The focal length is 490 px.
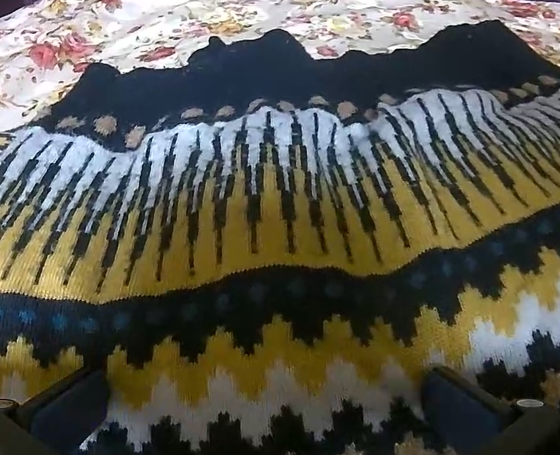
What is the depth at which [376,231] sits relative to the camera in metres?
0.16

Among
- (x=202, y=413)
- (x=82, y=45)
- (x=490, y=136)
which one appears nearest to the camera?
(x=202, y=413)

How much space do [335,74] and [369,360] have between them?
16.4 cm

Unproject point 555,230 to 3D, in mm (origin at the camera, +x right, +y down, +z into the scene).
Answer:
(95, 0, 153)

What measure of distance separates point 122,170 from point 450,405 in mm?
145

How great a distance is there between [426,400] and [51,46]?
31.1 centimetres

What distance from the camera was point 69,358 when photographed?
4.95 inches

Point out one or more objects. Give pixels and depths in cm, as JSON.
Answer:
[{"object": "patterned sweater", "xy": [324, 230], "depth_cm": 15.8}]

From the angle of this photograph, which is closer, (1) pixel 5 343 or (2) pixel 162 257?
(1) pixel 5 343

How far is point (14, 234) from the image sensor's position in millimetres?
155

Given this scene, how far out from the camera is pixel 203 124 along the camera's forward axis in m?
0.20

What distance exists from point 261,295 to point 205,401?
3.5 cm

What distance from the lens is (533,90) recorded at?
0.24 meters

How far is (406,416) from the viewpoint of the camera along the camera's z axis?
12.0 centimetres

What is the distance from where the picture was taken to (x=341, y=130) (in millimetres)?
199

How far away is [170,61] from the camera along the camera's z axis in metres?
0.30

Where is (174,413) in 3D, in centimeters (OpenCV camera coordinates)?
(-2.7, 4.7, 11.9)

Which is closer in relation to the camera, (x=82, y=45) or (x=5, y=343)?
(x=5, y=343)
